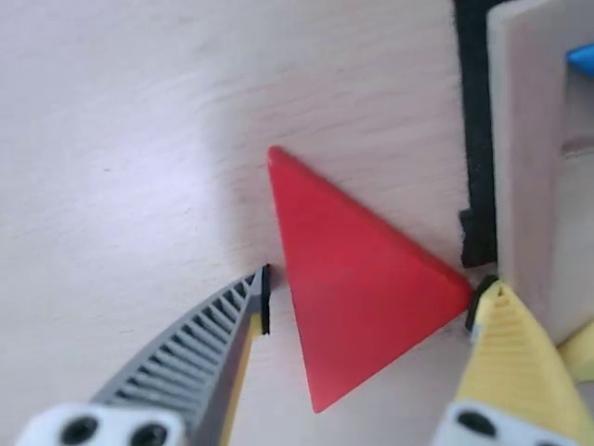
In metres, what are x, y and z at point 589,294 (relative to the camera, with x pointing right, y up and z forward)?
(0.082, -0.021, 0.115)

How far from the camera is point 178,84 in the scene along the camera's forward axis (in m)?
0.085

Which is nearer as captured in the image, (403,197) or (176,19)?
(176,19)

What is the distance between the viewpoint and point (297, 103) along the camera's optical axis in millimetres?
87

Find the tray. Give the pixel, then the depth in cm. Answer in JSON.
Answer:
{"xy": [529, 139], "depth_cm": 8.8}

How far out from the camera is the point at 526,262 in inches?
4.15

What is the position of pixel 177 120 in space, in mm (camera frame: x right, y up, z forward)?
(-23, 21, 90)

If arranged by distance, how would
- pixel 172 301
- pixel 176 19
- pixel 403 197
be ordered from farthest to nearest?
pixel 172 301
pixel 403 197
pixel 176 19

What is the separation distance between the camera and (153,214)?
10.4 cm

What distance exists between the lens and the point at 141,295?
0.119m

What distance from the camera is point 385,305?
0.386 ft

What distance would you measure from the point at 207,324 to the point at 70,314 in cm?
5.3

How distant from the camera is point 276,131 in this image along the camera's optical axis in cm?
9.0

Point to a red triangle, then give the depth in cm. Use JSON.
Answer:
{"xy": [357, 289], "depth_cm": 11.5}

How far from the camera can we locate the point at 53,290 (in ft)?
0.392

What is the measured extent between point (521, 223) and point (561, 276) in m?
0.026

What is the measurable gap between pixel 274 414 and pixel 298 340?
4.0 cm

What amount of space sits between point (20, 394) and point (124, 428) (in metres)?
0.108

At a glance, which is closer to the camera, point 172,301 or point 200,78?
point 200,78
